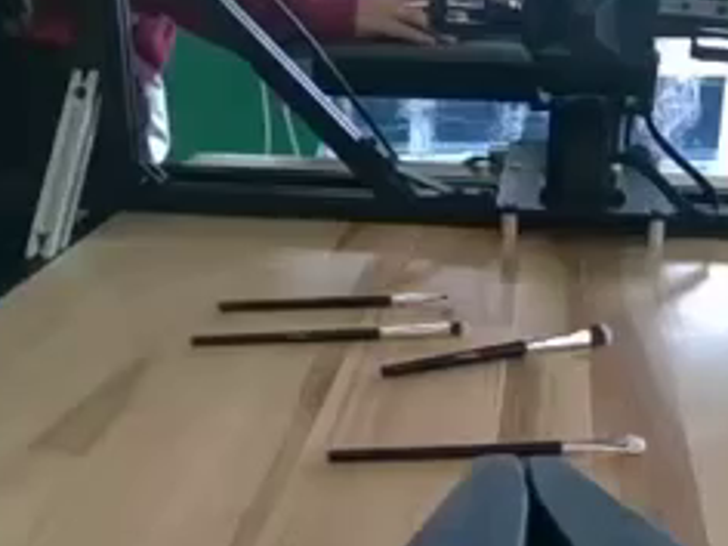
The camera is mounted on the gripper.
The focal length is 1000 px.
**Say whether pixel <359, 32> is located less than 64 centimetres from the camera that shot this. Write 1 for yes and 0 for no.**
0

**i need the depth for pixel <575, 476>**
I'd estimate 9.7 centimetres.

**between pixel <726, 291> and pixel <140, 374> which is further from camera**
I think pixel <726, 291>.

**Compute the depth of pixel <377, 189> in camera coordinates.**
It's about 74.7 centimetres away.

**Say the depth of pixel <217, 380>.**
51.3 centimetres, roughly.

